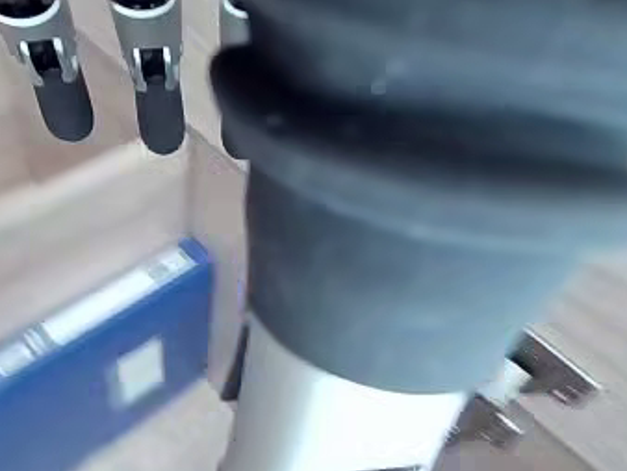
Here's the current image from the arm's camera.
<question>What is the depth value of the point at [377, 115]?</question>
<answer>~2.9 inches</answer>
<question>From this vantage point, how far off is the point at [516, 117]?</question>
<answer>~3.0 inches</answer>
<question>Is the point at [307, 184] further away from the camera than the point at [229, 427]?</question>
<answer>No</answer>
